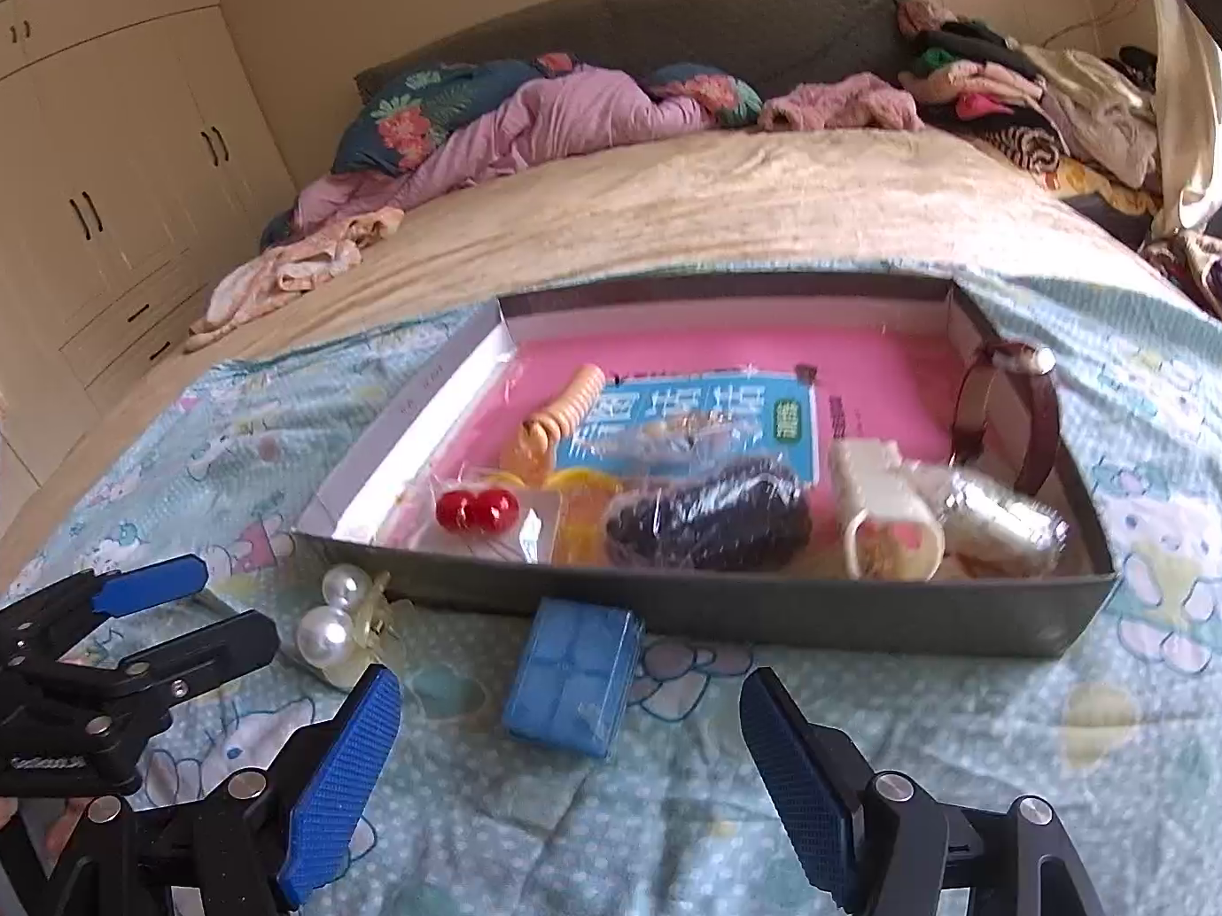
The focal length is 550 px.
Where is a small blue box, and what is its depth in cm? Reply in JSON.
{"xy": [574, 676], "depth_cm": 14.8}
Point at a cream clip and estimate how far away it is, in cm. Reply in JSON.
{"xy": [883, 513], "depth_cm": 12.4}
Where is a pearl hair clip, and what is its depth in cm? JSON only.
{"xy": [339, 623], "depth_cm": 18.4}
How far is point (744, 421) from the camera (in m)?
0.236
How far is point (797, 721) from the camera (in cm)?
9.0
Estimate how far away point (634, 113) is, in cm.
107.1
